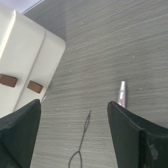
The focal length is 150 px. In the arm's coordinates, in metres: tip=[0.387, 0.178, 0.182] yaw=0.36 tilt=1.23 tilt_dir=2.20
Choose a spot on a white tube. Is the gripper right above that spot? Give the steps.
White tube: at (121, 92)
Spot straight below the gripper: (129, 114)
Gap right in the image ≈ -0.006 m
Gap up in the image ≈ 0.040 m
Image right, in the arm's axes = (cos(yaw), sin(yaw)) = (cos(0.36), sin(0.36)) = (0.936, 0.352)
Image up, in the arm's axes = (-sin(yaw), cos(yaw)) = (-0.352, 0.936)
Move = gap right * image right + gap up * image up = -0.006 * (0.936, 0.352) + 0.040 * (-0.352, 0.936) = (-0.020, 0.035) m
Target = tip + move = (0.387, 0.178) + (-0.020, 0.035) = (0.367, 0.213) m
Distance to move = sqrt((-0.020)^2 + 0.035^2) = 0.040 m
Lined up (within 0.02 m)? 0.040 >= 0.02, so no
